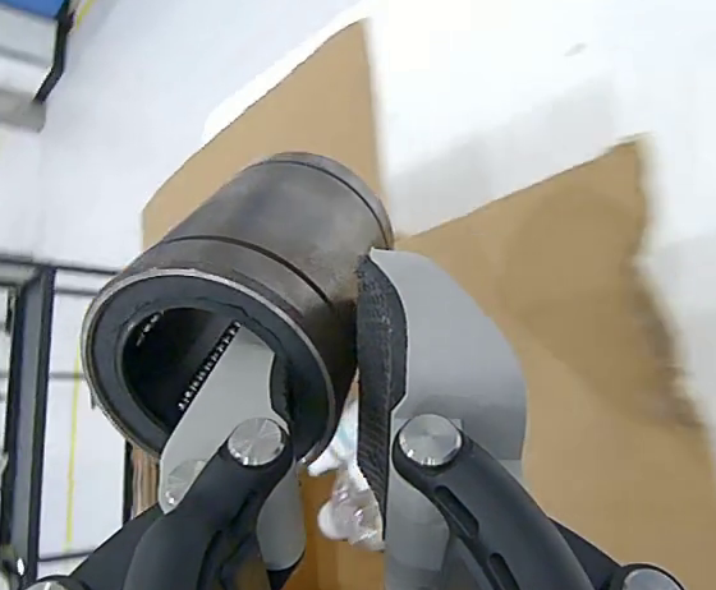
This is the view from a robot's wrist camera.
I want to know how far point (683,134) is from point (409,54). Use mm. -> 270 mm
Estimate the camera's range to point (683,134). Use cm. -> 33.4 cm
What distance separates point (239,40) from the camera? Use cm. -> 237.5 cm
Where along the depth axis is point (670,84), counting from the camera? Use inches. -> 13.5 in
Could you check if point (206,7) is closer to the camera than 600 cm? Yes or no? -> yes
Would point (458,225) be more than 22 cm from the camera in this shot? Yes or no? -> yes
